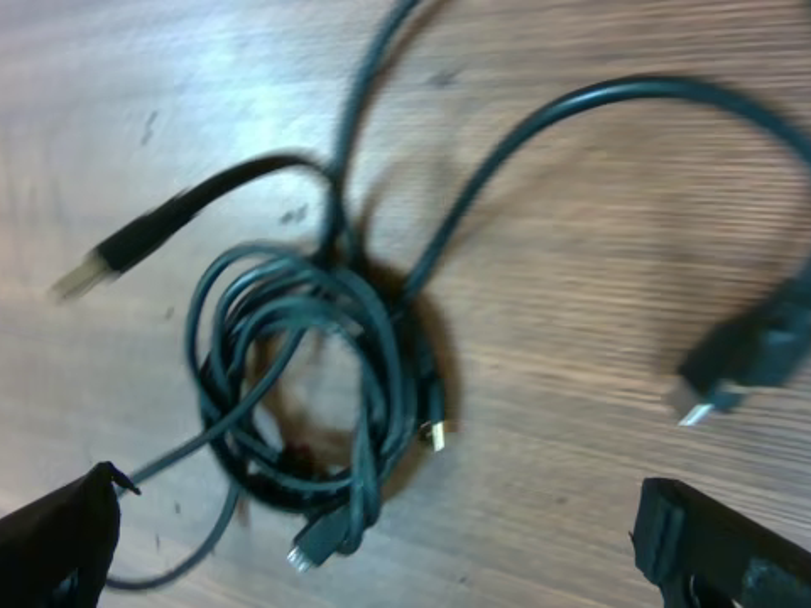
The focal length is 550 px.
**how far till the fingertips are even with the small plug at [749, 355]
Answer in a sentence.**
The forward distance from the fingertips along the tool axis to the small plug at [749, 355] is 2.2 in.

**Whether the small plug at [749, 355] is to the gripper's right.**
yes

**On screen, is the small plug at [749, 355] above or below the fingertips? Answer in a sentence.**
The small plug at [749, 355] appears above the fingertips in the photo.

